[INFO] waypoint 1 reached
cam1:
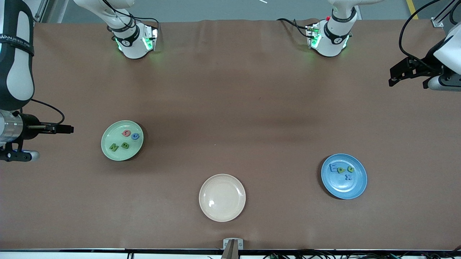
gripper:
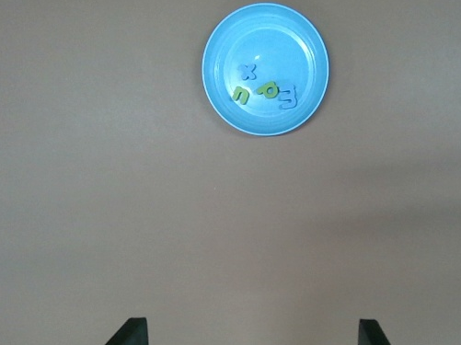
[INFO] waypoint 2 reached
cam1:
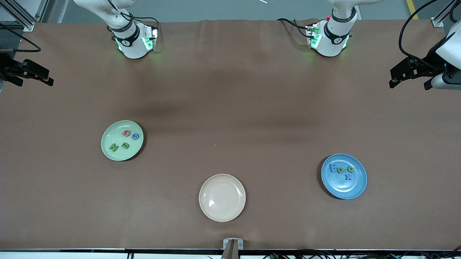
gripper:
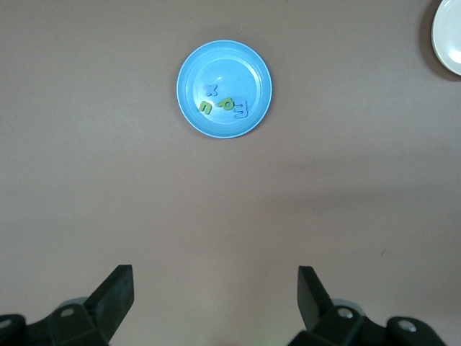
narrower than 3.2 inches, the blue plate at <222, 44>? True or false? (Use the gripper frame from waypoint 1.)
false
